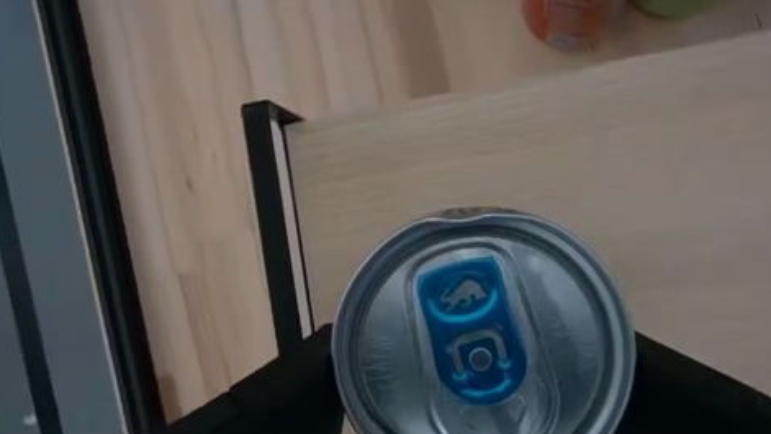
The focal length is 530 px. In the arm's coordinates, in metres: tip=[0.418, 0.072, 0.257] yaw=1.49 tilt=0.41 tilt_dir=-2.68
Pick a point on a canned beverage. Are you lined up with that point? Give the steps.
Canned beverage: at (478, 351)
Going straight down, the gripper lands at: (478, 352)
Offset right in the picture ≈ 0.003 m
Offset up in the picture ≈ 0.004 m
Picture right, in the arm's axes = (cos(yaw), sin(yaw)) = (cos(1.49), sin(1.49)) = (0.081, 0.997)
Picture up, in the arm's axes = (-sin(yaw), cos(yaw)) = (-0.997, 0.081)
Move = offset right × picture right + offset up × picture up = 0.003 × (0.081, 0.997) + 0.004 × (-0.997, 0.081) = (-0.004, 0.003) m
Target = tip + move = (0.418, 0.072) + (-0.004, 0.003) = (0.414, 0.075) m
Length of the move = √((-0.004)² + 0.003²) = 0.005 m
Lined up (within 0.02 m)? 0.005 < 0.02, so yes
